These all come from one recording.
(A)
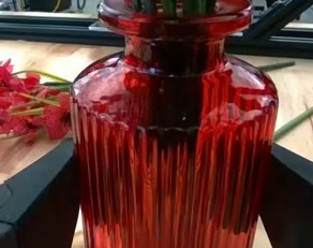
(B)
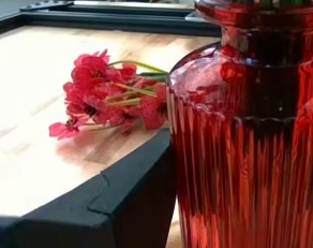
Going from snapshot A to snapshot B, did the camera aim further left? yes
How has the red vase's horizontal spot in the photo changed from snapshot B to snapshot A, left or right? left
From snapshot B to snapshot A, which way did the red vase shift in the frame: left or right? left
